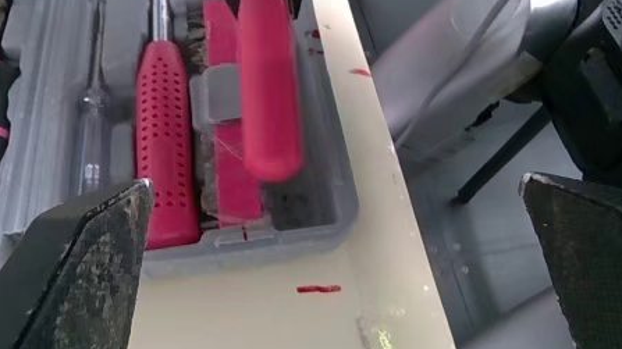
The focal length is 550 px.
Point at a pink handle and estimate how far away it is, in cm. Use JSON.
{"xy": [164, 113], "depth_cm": 22.0}
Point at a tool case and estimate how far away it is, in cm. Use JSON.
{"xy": [312, 209], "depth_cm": 20.5}
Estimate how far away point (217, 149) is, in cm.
21.2
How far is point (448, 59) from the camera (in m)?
0.419
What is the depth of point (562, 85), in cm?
35.6
